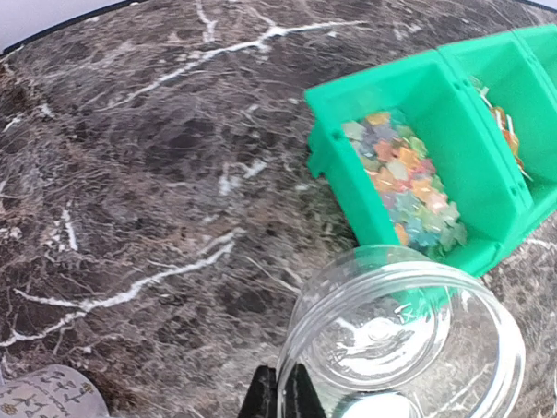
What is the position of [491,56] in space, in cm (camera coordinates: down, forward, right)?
(-14.4, 23.0, 20.2)

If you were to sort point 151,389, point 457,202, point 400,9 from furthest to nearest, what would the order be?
point 400,9
point 457,202
point 151,389

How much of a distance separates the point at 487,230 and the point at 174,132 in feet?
0.926

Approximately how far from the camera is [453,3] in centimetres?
31.8

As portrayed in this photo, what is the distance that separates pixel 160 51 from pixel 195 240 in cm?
19.2

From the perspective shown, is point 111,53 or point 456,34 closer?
point 111,53

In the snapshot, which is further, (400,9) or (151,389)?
(400,9)

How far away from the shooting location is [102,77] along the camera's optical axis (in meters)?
0.267

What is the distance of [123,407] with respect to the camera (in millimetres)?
218

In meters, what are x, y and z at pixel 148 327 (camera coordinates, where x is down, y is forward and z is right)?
(0.097, 0.234, -0.107)

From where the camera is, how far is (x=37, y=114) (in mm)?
257

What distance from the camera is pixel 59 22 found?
29.3 centimetres

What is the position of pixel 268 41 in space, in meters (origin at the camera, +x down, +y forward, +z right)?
(-0.166, 0.283, -0.009)

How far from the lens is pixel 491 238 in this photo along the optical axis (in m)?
0.226

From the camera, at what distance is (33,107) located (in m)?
0.258

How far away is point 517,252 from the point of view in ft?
0.871

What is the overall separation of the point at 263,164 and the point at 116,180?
13.0cm

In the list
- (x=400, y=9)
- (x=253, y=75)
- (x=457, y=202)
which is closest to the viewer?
(x=457, y=202)

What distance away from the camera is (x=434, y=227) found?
252 millimetres

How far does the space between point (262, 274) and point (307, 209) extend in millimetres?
64

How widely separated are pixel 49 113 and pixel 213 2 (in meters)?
0.211

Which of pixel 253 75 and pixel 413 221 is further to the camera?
pixel 253 75

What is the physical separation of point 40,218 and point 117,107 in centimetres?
13.0
